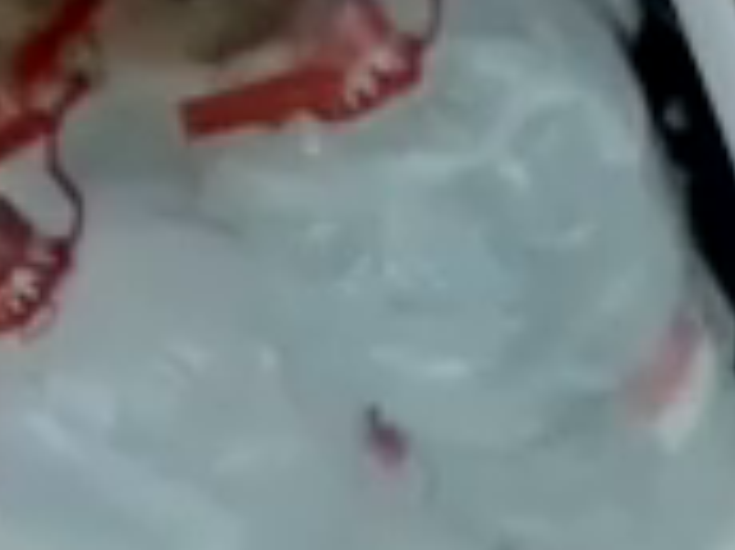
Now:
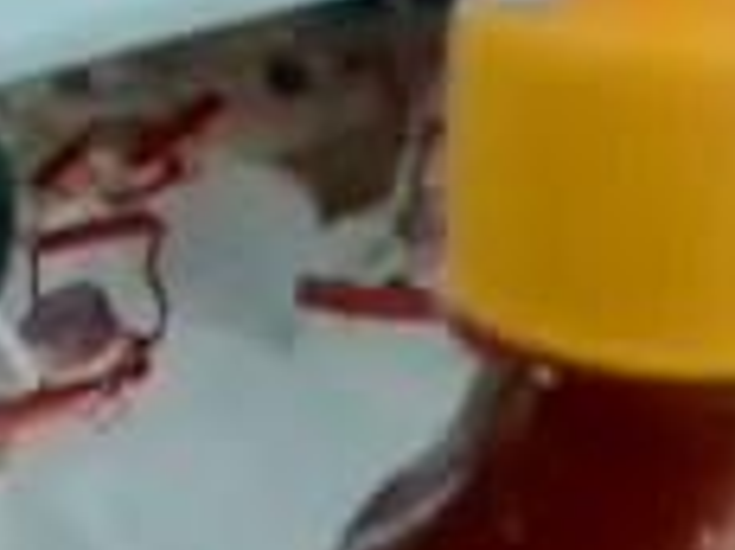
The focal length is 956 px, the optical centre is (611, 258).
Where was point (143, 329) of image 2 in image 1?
[60, 231]
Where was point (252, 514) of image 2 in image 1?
[212, 389]
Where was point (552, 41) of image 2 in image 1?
moved
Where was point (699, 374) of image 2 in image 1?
moved
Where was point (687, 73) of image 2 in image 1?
moved
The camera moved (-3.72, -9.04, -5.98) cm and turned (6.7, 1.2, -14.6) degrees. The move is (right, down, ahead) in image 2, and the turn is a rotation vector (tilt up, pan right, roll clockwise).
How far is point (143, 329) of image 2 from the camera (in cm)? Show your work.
In image 1: (60, 231)
Lens distortion: too large to triangulate
Depth by eye: about 60.8 cm
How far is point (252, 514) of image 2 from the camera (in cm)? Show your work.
In image 1: (212, 389)
Lens distortion: too large to triangulate
Depth by eye: about 59.7 cm
